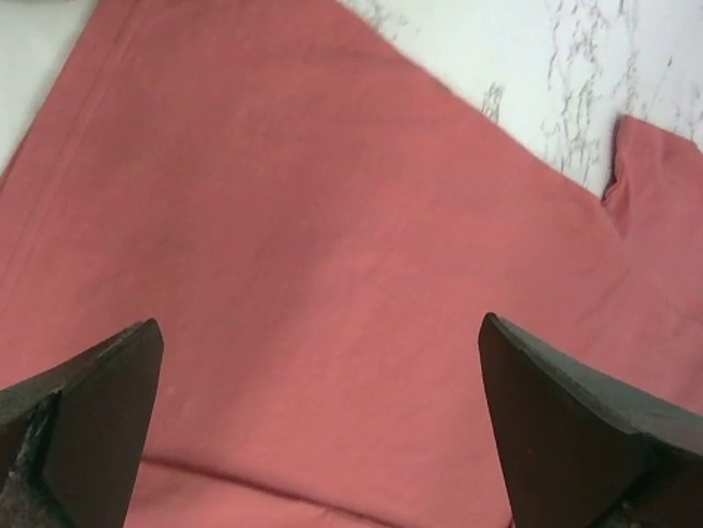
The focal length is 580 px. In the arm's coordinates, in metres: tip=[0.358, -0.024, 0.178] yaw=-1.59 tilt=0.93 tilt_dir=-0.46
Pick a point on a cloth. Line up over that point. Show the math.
Cloth: pixel (235, 170)
Going straight down, the gripper lands at: (161, 276)
Gap right in the picture ~ 0.039 m
Gap up in the picture ~ 0.054 m
Picture right, in the arm's axes = (cos(yaw), sin(yaw)) = (cos(-1.59), sin(-1.59)) = (-0.019, -1.000)
Picture up, in the arm's axes = (-sin(yaw), cos(yaw)) = (1.000, -0.019)
Move = gap right * picture right + gap up * picture up = 0.039 * (-0.019, -1.000) + 0.054 * (1.000, -0.019) = (0.053, -0.040) m
New position = tip + move = (0.358, -0.024) + (0.053, -0.040) = (0.411, -0.064) m
Length of the move = sqrt(0.053**2 + (-0.040)**2) = 0.066 m
Already lined up (within 0.02 m)? 0.066 >= 0.02, so no
